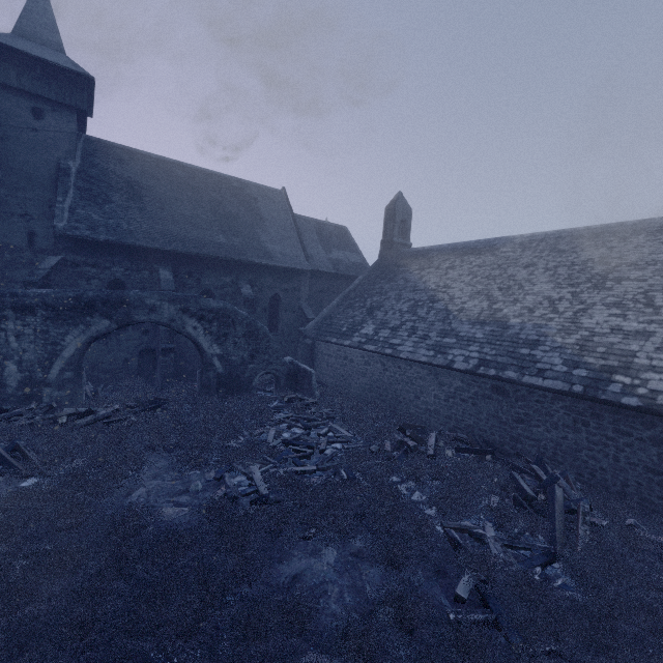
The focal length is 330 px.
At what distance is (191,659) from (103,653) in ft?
3.57

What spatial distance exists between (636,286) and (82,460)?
17.8 m

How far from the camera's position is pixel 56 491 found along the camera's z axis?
727 centimetres

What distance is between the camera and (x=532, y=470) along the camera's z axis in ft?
30.8

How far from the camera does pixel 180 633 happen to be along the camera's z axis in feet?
14.6

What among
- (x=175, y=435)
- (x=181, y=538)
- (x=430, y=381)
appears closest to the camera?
(x=181, y=538)

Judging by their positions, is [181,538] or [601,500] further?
[601,500]

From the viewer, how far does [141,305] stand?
13.3 metres

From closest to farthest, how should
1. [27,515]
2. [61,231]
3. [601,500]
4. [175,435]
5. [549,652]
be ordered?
[549,652], [27,515], [601,500], [175,435], [61,231]

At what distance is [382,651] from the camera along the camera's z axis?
4.55 metres

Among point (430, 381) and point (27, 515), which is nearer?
point (27, 515)

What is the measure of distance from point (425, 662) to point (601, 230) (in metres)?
16.6

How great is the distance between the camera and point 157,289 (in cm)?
1706

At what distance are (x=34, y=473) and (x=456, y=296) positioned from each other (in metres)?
16.0

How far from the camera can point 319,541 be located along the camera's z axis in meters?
6.71

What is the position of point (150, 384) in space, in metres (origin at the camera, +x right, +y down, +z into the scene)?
(-8.96, 2.64, 16.42)

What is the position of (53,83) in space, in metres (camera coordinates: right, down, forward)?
(-13.46, -12.01, 16.05)

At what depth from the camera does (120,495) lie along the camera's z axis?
7.73 meters

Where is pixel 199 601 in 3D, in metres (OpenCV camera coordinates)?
(-1.90, 3.88, 4.77)

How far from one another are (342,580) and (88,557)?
4.34 m

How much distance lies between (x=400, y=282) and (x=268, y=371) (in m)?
9.30

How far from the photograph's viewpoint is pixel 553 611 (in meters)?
5.09

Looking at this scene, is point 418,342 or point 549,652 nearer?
point 549,652
